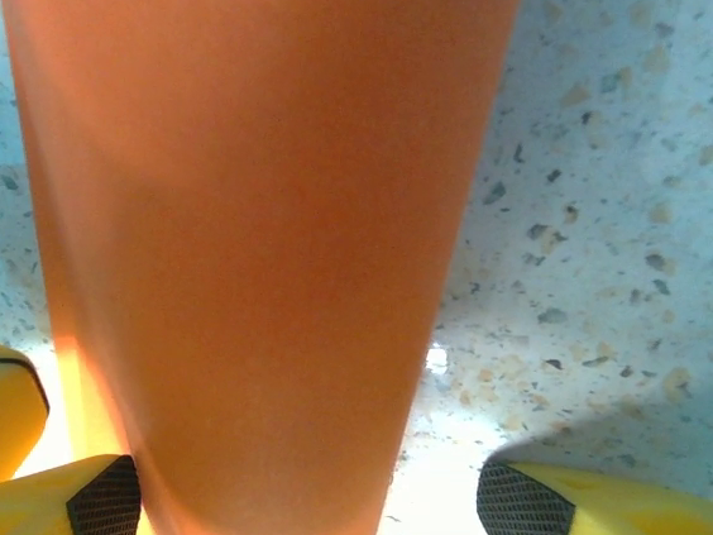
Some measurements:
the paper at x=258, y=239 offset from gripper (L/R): 0.4 in to the left
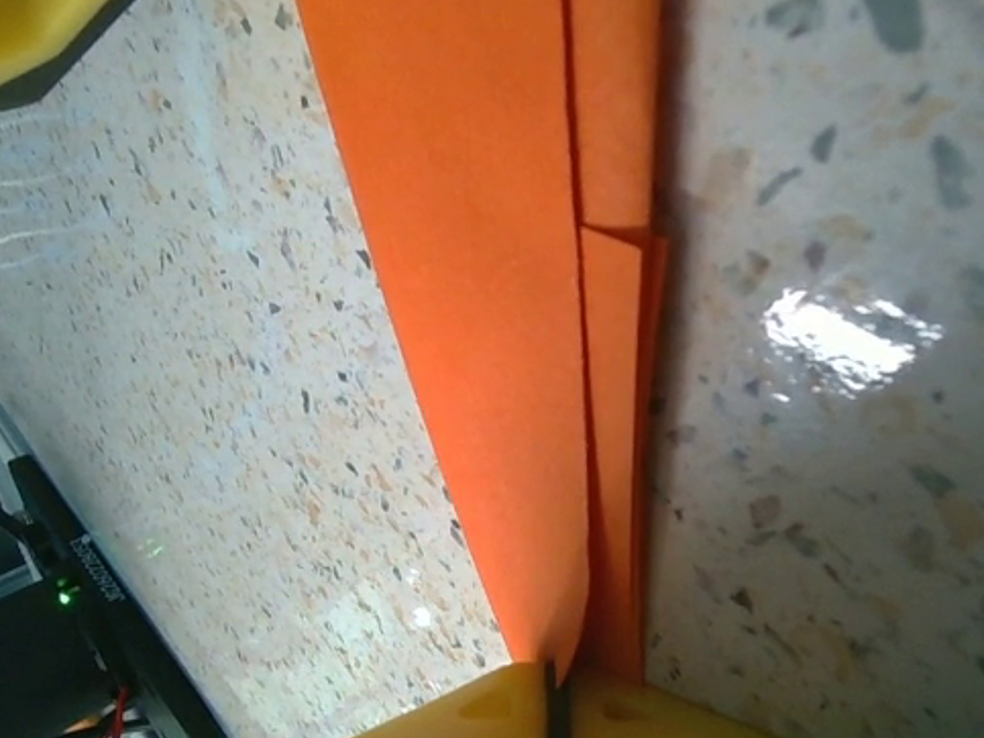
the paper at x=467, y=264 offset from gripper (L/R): 0.4 in to the left
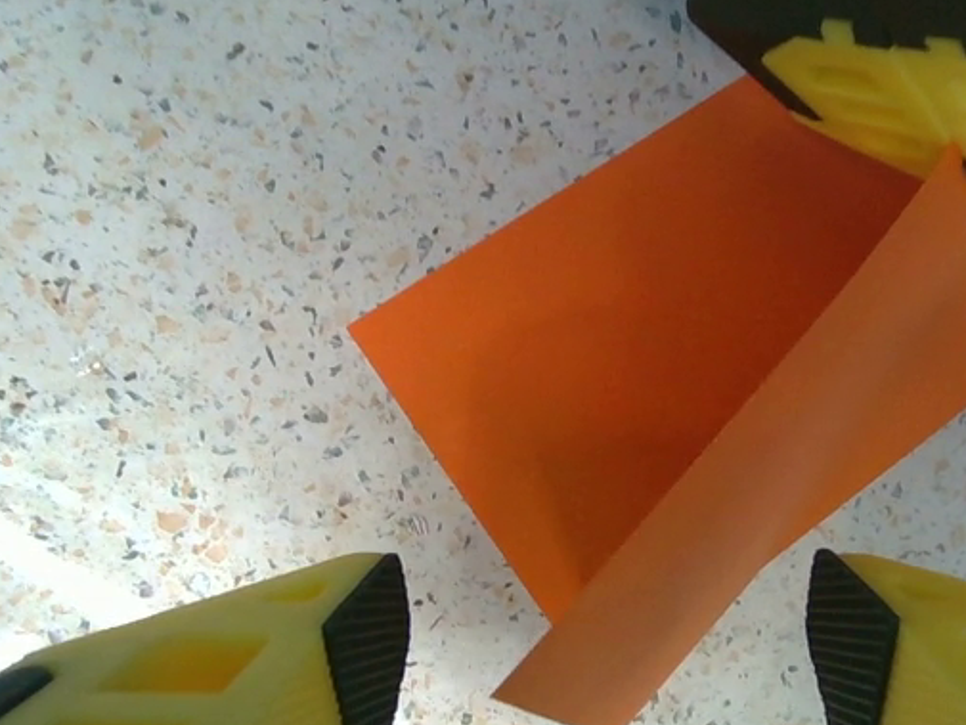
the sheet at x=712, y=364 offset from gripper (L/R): 0.9 in to the right
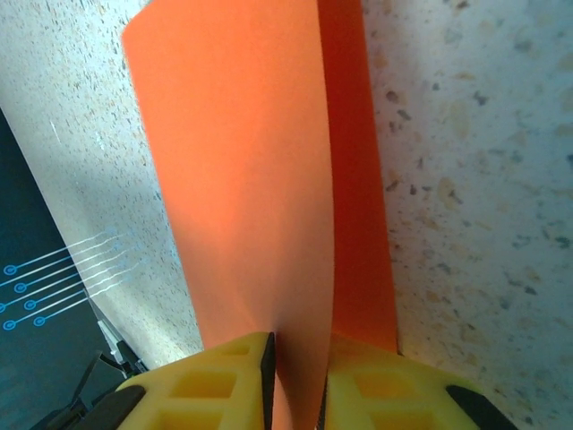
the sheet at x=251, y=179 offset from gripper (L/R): 0.4 in to the left
